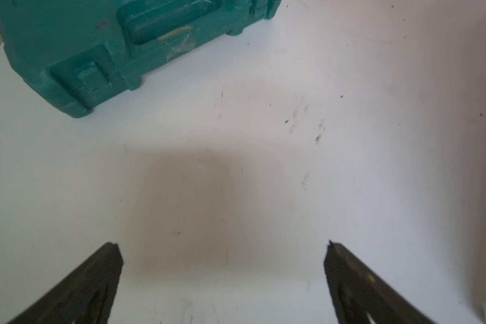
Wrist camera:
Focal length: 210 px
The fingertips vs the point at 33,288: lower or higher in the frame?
Higher
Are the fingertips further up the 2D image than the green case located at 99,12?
No
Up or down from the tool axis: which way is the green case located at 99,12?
Up
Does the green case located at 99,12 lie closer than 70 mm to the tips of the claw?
No
